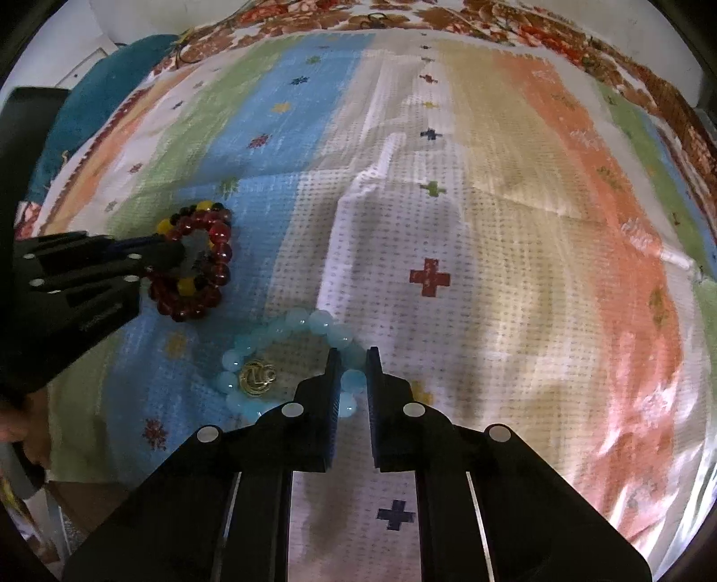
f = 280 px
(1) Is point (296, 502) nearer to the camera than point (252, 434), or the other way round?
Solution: point (252, 434)
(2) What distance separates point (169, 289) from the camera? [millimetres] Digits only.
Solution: 138
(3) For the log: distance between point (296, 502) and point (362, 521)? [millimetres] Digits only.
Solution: 33
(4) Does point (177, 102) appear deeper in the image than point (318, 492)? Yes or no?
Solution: Yes.
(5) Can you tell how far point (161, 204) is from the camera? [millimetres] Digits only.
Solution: 188
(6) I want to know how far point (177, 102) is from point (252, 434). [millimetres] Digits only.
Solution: 448
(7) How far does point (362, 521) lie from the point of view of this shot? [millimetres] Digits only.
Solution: 94
